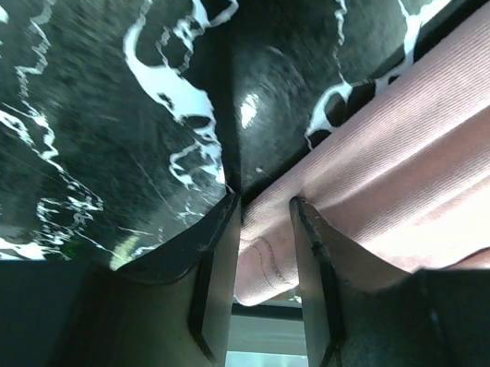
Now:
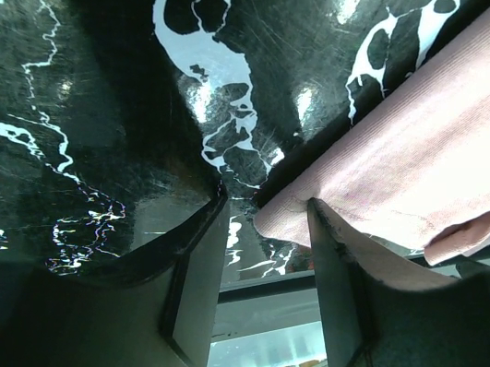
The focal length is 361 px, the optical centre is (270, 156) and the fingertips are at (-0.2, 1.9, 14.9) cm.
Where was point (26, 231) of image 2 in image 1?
[15, 203]
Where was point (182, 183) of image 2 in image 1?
[153, 191]
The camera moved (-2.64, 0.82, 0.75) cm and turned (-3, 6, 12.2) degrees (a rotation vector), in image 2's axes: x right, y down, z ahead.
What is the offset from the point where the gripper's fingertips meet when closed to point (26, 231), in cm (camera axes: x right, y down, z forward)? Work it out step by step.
In image 1: (15, 203)
Lens distortion: small
With the camera's turn undone = (15, 203) rotated by (3, -6, -12.2) degrees = (-28, 248)
Parallax in x = -28 - 26 = -54 px
Pixels from centre = -28 - 270 = -298 px
Depth = (focal length * move right - pixels from centre * move ahead) / parallax = (361 * (-2.64) - (-298) * 0.75) / (-54) = (-953.04 - (-223.5)) / (-54) = -729.54 / (-54) = 13.5 cm
Right of the camera: about -9.3 cm
Down from the camera: about 2.9 cm
Offset = (right, down, depth) - fingertips = (-9.3, 2.9, 13.5) - (-0.2, 1.9, 14.9) = (-9.1, 1.0, -1.4) cm
If I closed now, would that point be between the fingertips? no
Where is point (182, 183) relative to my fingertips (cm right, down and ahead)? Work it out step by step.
In image 1: (153, 191)
Lens distortion: small
With the camera's turn undone = (153, 191) rotated by (3, -6, -12.2) degrees = (119, 202)
Parallax in x = 119 - 182 = -63 px
Pixels from centre = 119 - 270 = -151 px
Depth = (focal length * move right - pixels from centre * move ahead) / parallax = (361 * (-2.64) - (-151) * 0.75) / (-63) = (-953.04 - (-113.25)) / (-63) = -839.79 / (-63) = 13.3 cm
Right of the camera = (x - centre x) * depth / focal length = (182 - 270) * 13.3 / 361 = -3.2 cm
Down from the camera = (y - centre y) * depth / focal length = (183 - 156) * 13.3 / 361 = 1.0 cm
Offset = (right, down, depth) - fingertips = (-3.2, 1.0, 13.3) - (-0.2, 1.9, 14.9) = (-3.0, -0.9, -1.6) cm
If I closed now, would that point be between the fingertips? maybe
